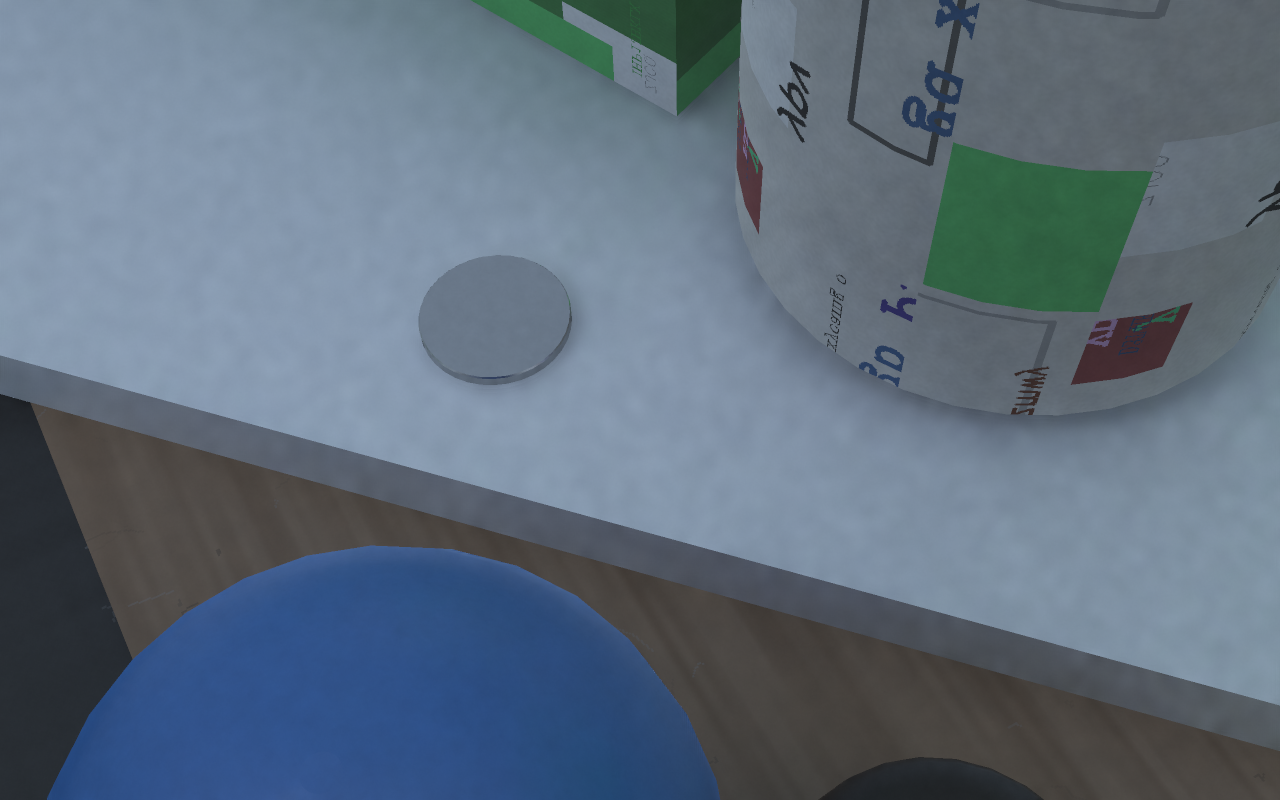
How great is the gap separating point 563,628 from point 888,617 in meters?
0.07

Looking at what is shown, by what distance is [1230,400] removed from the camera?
0.711ft

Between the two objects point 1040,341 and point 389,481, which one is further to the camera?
point 389,481

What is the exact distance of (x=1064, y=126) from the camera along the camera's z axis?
0.532 ft

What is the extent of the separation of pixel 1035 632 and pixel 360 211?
122 mm

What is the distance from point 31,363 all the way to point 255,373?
34 millimetres

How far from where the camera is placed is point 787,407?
218mm

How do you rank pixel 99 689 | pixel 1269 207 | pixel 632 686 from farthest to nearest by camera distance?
pixel 99 689
pixel 1269 207
pixel 632 686

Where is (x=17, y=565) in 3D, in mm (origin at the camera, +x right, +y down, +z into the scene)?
(-93, 25, 223)

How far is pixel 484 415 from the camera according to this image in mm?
219

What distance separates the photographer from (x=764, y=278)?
223 mm

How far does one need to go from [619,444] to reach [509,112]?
68 mm

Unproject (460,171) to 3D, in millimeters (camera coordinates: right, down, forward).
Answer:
(-29, -37, 245)

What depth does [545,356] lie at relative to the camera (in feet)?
0.73

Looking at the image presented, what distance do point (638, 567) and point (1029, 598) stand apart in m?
0.06

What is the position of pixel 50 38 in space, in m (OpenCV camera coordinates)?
(-0.104, -0.064, 0.264)

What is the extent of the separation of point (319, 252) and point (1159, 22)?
13.5 cm

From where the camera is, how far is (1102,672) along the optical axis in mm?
199

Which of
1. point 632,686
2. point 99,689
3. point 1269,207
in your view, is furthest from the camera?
point 99,689

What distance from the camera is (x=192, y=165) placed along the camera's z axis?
9.72 inches

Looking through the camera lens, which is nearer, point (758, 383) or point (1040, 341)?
point (1040, 341)

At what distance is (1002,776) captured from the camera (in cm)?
17.1
